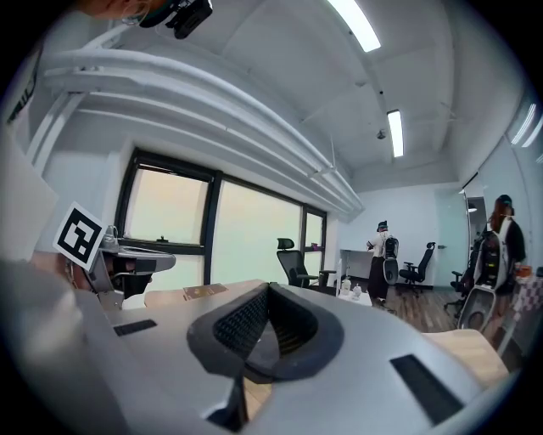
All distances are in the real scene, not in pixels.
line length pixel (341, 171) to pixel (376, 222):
1.55 metres
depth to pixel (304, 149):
1.17 metres
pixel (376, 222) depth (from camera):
2.69 metres
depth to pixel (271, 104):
1.41 metres
